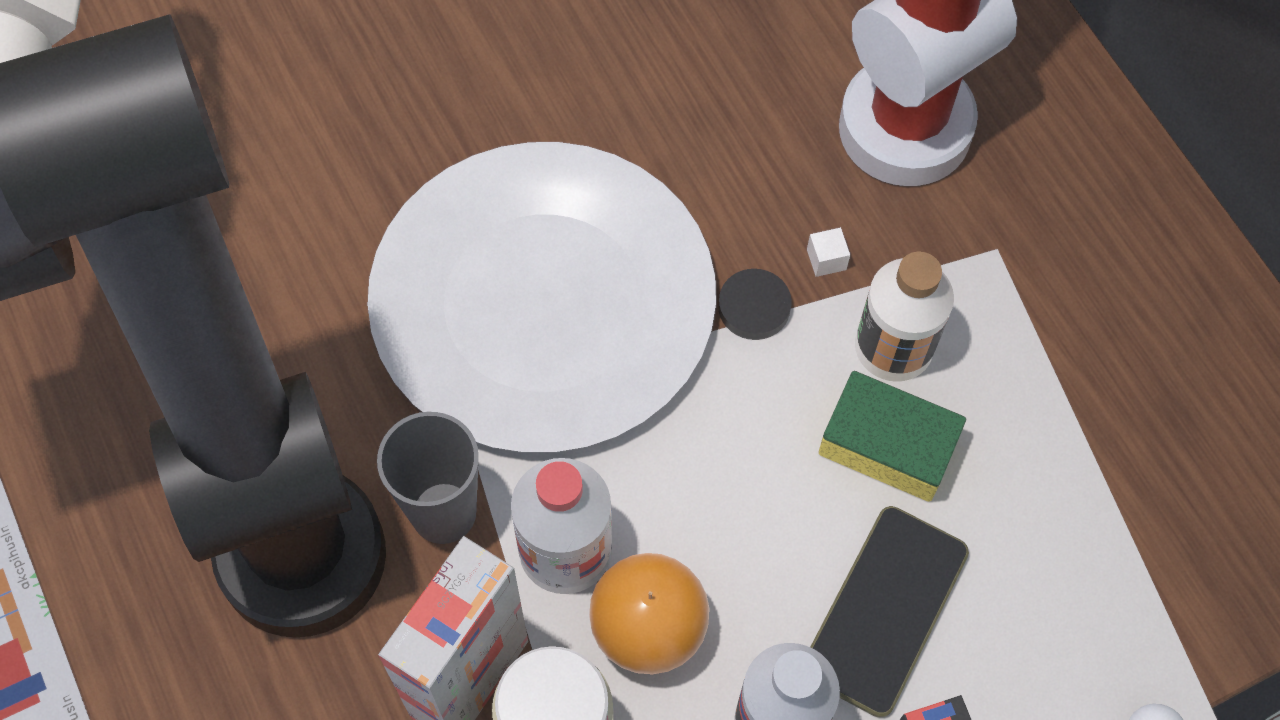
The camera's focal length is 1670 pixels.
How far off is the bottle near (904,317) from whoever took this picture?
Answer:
about 3.9 ft
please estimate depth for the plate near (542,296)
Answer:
about 4.2 ft
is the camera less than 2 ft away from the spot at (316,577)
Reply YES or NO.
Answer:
NO
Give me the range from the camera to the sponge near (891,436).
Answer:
about 3.9 ft
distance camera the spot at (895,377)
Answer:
about 4.1 ft
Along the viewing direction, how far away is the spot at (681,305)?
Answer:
about 4.2 ft
